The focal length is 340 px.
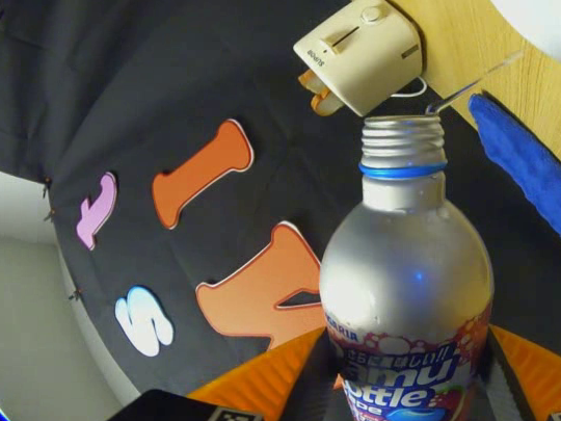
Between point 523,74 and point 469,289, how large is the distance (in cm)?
27.5

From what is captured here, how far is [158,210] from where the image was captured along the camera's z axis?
847mm

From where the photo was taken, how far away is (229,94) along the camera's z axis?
2.367 feet

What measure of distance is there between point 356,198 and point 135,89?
2.265 feet

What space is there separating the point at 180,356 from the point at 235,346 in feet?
0.79

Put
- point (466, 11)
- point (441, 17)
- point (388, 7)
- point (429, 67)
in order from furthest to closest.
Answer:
point (429, 67) > point (388, 7) > point (441, 17) > point (466, 11)

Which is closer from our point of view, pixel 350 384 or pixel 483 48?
pixel 350 384

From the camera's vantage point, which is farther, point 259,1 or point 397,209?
point 259,1

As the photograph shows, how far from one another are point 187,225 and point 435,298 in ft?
2.54

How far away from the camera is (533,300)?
39.0cm

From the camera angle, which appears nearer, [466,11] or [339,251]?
[339,251]

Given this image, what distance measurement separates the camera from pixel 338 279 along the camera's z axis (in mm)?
97

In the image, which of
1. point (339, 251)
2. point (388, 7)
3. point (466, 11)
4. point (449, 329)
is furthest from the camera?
point (388, 7)

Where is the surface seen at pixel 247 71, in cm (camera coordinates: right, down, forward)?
(-9.6, -34.6, 69.6)

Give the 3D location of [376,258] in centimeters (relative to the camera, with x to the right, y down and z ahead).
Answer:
(2.6, 1.5, 8.9)

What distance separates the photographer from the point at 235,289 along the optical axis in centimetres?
67.4

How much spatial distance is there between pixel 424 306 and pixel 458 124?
23.30 inches

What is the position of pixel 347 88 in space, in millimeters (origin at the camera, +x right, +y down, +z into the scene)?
(90, -206, 461)

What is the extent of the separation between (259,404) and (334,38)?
484mm

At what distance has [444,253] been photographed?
0.08m

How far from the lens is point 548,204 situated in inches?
13.12

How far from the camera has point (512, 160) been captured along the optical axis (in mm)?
360

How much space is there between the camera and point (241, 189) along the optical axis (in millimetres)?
746
